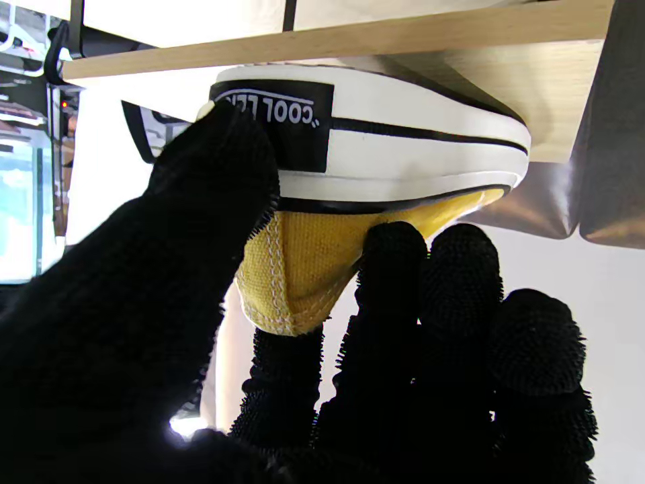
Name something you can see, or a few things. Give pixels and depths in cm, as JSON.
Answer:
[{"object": "black heel label", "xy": [283, 121], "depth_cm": 10.3}, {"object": "yellow canvas", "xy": [304, 262], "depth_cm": 11.3}]

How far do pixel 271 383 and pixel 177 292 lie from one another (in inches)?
2.93

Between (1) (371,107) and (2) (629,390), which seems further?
(2) (629,390)

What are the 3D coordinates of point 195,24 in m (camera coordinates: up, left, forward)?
(0.308, 0.178, 0.546)

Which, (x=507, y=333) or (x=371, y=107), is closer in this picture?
(x=507, y=333)

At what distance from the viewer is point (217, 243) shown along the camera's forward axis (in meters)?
0.068

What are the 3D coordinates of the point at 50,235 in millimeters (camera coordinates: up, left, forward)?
(37, 1710, 2434)

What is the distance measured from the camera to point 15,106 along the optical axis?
2053 millimetres

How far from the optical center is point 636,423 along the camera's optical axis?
23.6cm

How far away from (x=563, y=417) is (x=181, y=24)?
0.640 meters

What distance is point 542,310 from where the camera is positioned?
81mm

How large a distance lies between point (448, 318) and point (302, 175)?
0.184 feet

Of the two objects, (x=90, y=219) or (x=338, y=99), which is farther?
(x=90, y=219)

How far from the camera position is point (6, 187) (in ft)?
7.326

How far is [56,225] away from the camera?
2467mm

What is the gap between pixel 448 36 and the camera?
0.124m

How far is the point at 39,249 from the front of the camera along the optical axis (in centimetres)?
243.3

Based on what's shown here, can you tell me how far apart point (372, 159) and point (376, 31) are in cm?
5.7
